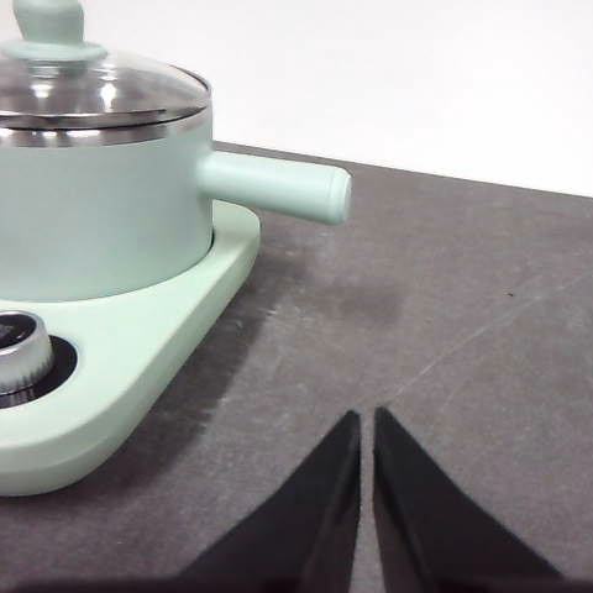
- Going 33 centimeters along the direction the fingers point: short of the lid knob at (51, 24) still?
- no
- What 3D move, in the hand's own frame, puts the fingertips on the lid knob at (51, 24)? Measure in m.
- You'd move 0.155 meters left, 0.097 meters up and 0.200 meters forward.
